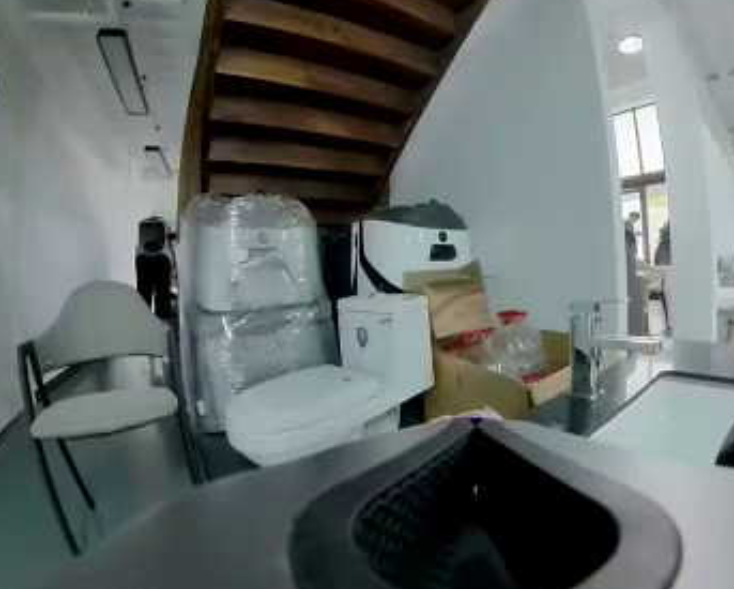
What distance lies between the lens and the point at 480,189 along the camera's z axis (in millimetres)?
1566

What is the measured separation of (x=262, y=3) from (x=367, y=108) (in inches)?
35.05

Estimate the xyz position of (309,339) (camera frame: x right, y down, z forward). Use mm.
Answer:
(-237, 182, 1370)

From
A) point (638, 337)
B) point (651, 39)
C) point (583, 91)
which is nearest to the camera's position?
point (638, 337)

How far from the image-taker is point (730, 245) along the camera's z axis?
3.34m

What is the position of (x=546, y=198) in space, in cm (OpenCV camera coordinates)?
(77.1, -42.5, 122.1)

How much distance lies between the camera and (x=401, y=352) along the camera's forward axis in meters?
1.07

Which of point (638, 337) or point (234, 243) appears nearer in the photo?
point (638, 337)

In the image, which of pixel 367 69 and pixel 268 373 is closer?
pixel 268 373

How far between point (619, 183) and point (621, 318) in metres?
0.57

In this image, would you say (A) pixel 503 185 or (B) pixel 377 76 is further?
(B) pixel 377 76

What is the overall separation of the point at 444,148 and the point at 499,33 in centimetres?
73.6

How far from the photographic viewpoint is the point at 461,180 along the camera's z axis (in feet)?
5.53

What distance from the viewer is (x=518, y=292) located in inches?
56.21

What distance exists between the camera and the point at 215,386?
1210 mm

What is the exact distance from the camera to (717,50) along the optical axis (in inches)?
47.74

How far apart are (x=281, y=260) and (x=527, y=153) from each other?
1.18 m

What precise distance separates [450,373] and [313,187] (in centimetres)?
179.9

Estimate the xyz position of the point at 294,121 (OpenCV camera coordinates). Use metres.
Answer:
(-0.477, -1.005, 1.829)

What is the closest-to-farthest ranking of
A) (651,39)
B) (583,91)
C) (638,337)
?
(638,337) → (583,91) → (651,39)

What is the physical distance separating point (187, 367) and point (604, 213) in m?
1.68

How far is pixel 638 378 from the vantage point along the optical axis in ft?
1.63

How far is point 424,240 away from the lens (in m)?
1.43
